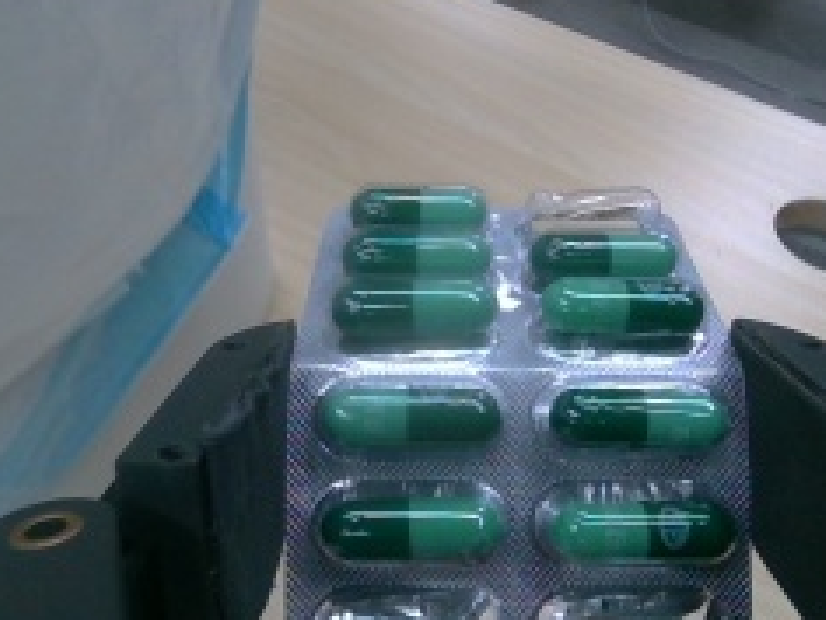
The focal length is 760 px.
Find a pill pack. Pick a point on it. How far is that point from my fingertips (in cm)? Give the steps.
Where the fingertips would meet: at (503, 362), depth ≈ 11.2 cm
Pill pack: at (516, 464), depth ≈ 8.7 cm
Forward = object depth - fingertip depth = 8.7 - 11.2 = -2.5 cm
Right of the fingertips ≈ -0.1 cm
Down from the fingertips ≈ 1.0 cm
Distance = sqrt(forward^2 + right^2 + down^2) = sqrt((-2.5)^2 + (-0.1)^2 + 1.0^2) = 2.7 cm
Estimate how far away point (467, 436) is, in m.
0.086
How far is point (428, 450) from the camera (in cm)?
8.7
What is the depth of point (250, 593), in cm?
7.7
